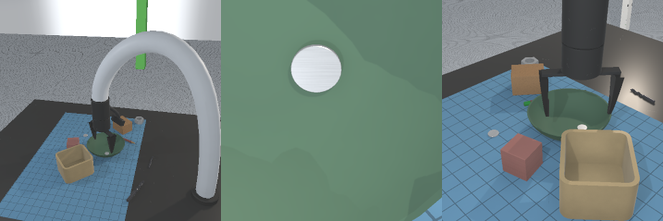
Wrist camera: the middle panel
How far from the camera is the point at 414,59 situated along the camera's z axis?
127mm

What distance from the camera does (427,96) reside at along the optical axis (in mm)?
128

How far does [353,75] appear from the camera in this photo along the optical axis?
0.139 m

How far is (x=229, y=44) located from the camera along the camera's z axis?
0.132 metres

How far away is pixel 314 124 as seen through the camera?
149 mm

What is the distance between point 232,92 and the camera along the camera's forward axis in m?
0.142

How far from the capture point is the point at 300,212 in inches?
5.79

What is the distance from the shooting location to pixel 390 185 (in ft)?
0.449
